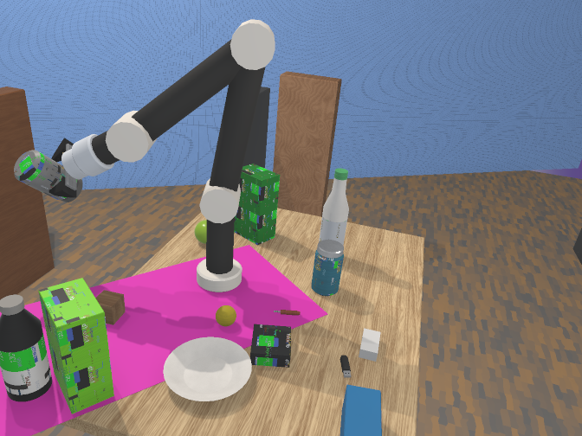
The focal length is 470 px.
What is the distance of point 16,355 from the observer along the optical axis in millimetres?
667

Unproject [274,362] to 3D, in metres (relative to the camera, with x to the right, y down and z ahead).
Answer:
(-0.029, 0.251, 0.811)

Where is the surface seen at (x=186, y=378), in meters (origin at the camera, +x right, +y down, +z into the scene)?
(-0.172, 0.264, 0.769)

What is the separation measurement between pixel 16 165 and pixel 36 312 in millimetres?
279

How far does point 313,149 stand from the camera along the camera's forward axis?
230.0cm

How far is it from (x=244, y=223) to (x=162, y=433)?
0.597m

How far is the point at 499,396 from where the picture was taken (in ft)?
6.717

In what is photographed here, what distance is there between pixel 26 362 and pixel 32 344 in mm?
28

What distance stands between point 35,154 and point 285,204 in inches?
65.70

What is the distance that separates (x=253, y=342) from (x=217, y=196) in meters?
0.279

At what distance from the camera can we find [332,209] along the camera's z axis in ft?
3.514

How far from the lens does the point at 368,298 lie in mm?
1022

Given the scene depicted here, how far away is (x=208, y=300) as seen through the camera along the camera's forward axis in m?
0.964

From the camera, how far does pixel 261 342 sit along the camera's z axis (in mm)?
826

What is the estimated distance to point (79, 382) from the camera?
0.678 meters

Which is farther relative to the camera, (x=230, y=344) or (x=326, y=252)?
(x=326, y=252)

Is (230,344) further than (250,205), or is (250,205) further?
(250,205)

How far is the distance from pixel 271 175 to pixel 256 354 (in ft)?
1.562

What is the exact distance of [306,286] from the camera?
3.411ft

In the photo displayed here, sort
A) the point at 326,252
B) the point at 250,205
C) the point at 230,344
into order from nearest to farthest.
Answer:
the point at 230,344 → the point at 326,252 → the point at 250,205

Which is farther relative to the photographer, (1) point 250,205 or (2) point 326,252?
(1) point 250,205

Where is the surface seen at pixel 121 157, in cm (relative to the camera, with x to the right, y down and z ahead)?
(-30.4, -10.8, 83.8)

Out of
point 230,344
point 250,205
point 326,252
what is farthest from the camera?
point 250,205
